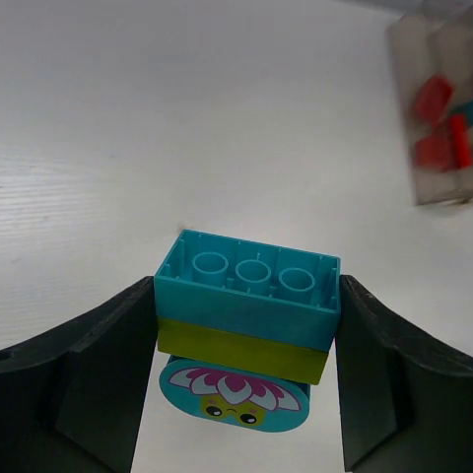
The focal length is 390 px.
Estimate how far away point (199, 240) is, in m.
0.15
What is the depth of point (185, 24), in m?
0.35
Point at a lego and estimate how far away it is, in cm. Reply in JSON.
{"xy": [215, 295], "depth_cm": 12.8}
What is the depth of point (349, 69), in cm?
42.7
